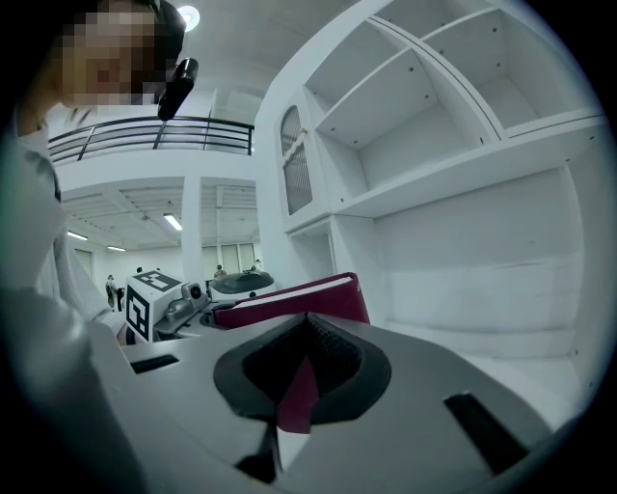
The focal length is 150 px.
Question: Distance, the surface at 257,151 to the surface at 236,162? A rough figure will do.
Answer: 39 cm.

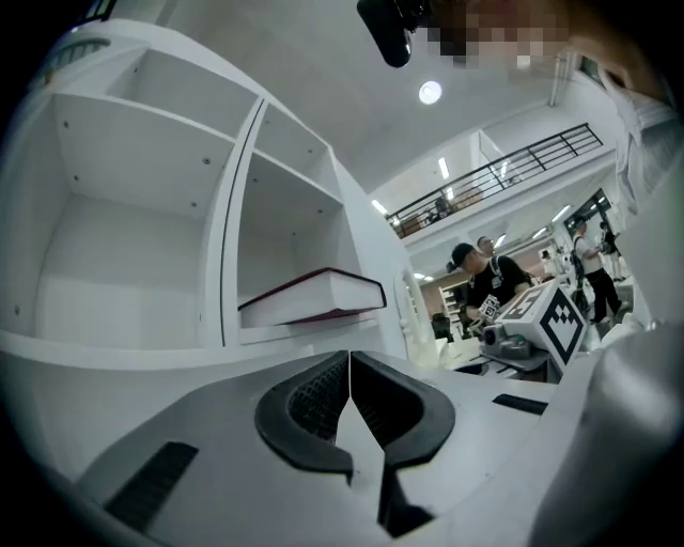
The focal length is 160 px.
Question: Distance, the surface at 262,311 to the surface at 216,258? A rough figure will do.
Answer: 10 cm.

